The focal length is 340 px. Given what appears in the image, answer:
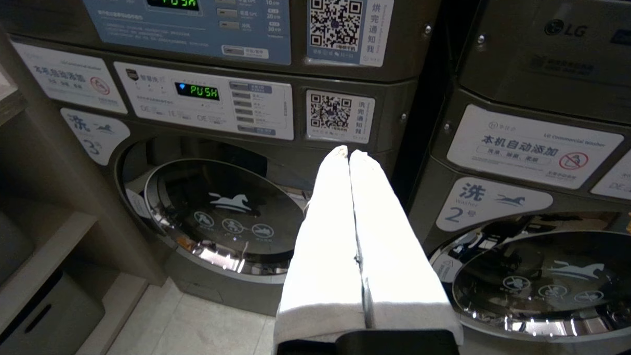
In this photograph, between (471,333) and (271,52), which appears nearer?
(271,52)

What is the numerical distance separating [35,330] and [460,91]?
1.188m

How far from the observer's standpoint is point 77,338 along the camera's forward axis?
1.084m

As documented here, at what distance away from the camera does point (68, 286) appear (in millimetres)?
986

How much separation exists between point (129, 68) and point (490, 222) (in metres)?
0.640

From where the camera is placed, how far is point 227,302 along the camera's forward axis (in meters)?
1.211

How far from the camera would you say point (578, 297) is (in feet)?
2.388

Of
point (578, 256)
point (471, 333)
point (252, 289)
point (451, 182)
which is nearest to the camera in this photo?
point (451, 182)

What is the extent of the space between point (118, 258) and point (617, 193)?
1.333 metres

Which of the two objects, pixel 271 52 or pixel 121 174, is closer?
pixel 271 52

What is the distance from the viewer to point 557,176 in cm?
49.1

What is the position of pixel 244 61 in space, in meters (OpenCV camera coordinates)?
(-0.095, -0.156, 0.461)

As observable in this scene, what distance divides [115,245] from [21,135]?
0.464 m

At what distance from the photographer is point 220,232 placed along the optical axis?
85.4cm

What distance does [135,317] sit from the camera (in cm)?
122.5

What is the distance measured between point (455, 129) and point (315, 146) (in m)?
0.215

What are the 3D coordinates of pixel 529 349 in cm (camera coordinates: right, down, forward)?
(61.0, 49.1, 95.4)

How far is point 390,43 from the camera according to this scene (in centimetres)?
41.9

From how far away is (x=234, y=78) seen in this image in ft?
1.592

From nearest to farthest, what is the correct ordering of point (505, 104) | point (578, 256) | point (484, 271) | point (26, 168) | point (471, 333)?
point (505, 104), point (578, 256), point (484, 271), point (26, 168), point (471, 333)

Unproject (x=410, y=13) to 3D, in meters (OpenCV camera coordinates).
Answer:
(0.109, -0.188, 0.393)

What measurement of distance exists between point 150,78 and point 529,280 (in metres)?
0.826

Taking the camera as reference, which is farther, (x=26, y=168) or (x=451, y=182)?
(x=26, y=168)
